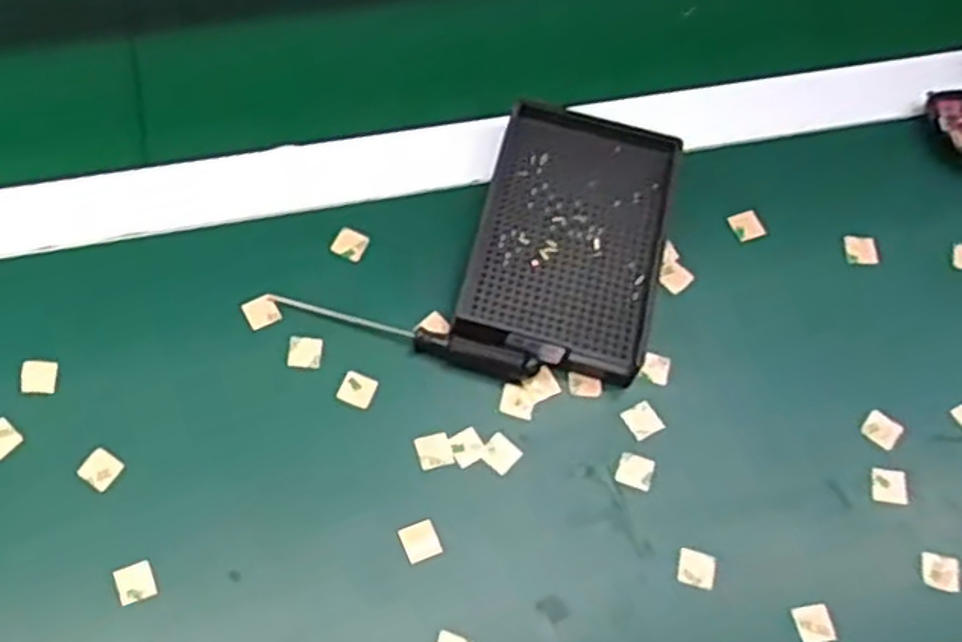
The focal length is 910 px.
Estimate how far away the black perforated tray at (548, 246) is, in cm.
45.5
